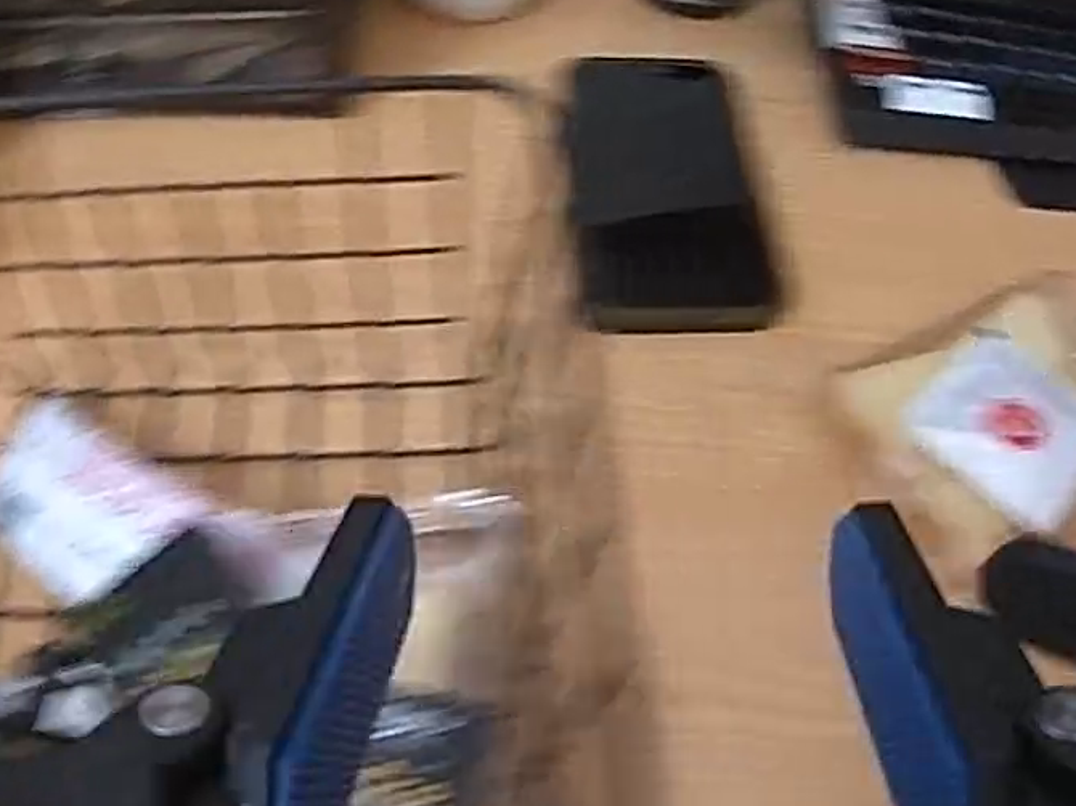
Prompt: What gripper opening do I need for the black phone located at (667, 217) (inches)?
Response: 2.9 in or so.

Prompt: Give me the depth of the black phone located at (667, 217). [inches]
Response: The depth is 15.5 in.

